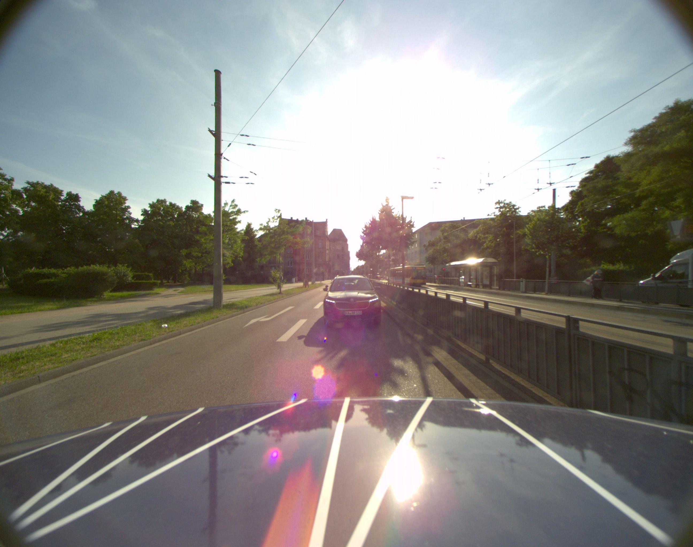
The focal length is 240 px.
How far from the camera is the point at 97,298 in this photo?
16049 millimetres

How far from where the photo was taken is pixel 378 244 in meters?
15.7

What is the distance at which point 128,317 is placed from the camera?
31.5 feet

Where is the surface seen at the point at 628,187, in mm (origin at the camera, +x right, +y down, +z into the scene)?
(21454, -6815, 18613)

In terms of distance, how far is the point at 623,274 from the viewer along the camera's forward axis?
22.7 m

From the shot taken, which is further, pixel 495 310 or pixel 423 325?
pixel 495 310

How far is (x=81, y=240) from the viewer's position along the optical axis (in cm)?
2673

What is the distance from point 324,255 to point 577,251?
5338 centimetres

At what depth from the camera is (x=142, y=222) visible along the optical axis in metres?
35.0

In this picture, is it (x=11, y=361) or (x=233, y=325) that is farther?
(x=233, y=325)

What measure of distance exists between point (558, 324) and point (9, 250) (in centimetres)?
4008

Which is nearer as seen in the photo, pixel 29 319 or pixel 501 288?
pixel 29 319

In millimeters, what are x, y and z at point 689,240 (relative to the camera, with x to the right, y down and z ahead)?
(12577, -1323, 8960)

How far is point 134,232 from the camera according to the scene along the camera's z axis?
30370 millimetres

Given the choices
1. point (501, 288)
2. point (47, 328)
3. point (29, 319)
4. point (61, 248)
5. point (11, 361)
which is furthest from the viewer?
point (61, 248)

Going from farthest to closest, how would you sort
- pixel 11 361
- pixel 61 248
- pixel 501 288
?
1. pixel 61 248
2. pixel 501 288
3. pixel 11 361

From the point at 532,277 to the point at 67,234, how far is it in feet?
170

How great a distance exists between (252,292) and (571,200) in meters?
40.2

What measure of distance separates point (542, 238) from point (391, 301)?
38.3 feet

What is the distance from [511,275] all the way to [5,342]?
1586 inches

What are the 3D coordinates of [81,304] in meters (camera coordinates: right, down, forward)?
(-14.51, 1.56, 13.24)

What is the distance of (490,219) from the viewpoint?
3686cm

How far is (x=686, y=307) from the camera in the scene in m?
10.0
